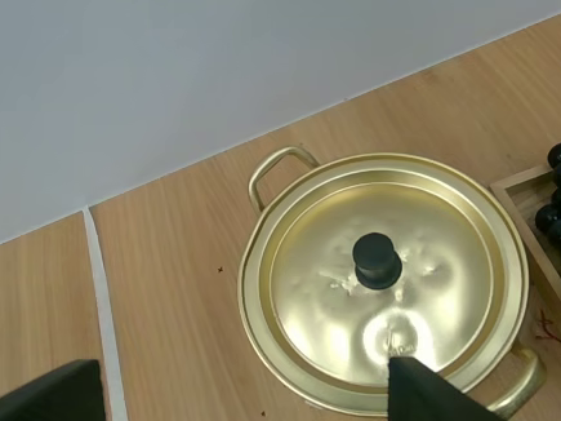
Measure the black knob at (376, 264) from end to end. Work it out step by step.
True span: about 3.5 cm
Edges: (362, 235), (388, 287)
Span in the image = sqrt((388 - 362)^2 + (287 - 235)^2) = 58 px
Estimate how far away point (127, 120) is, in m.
0.402
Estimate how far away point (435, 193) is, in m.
0.321
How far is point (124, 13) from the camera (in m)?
0.326
